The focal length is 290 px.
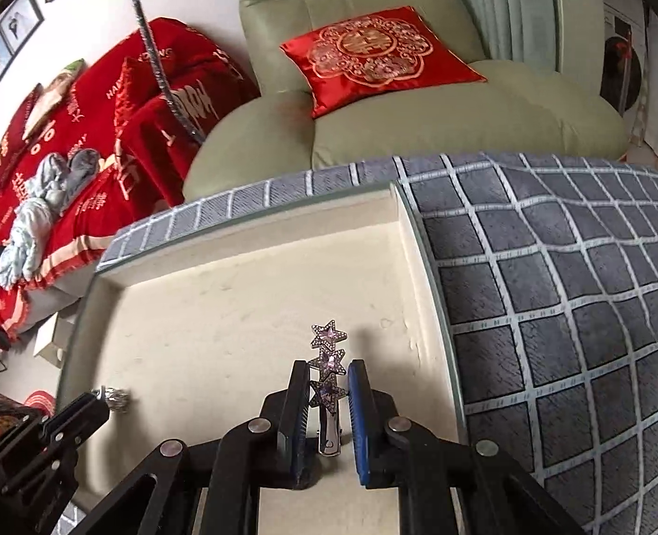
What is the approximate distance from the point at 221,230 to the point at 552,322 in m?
0.22

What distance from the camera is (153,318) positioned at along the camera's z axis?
8.03 inches

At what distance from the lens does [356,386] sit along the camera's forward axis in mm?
97

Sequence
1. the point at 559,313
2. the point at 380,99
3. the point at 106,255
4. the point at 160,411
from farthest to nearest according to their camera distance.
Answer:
the point at 380,99 > the point at 106,255 > the point at 160,411 > the point at 559,313

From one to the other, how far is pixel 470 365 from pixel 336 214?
0.401ft

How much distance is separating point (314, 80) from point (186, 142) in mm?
343

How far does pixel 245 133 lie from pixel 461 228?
493mm

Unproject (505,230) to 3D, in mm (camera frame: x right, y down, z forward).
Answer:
(118, -28, 169)

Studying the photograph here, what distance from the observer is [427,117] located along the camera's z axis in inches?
17.66

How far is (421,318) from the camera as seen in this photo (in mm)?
147

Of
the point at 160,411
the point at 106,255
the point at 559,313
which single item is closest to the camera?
the point at 559,313

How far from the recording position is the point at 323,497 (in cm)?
10.6

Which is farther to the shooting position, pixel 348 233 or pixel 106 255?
pixel 106 255

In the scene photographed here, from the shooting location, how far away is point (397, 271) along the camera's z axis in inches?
6.75

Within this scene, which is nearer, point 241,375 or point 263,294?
point 241,375

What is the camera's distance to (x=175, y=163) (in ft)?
2.02

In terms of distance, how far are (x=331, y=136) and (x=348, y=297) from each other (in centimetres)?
42.0

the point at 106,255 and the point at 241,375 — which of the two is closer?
the point at 241,375

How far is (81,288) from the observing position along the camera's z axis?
959 mm

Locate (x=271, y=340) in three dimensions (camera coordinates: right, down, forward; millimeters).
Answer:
(-34, 43, 164)

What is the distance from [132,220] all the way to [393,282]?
842 mm

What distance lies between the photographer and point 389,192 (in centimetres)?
17.2

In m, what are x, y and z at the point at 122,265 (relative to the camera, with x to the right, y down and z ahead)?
(-0.190, -0.007, 0.218)
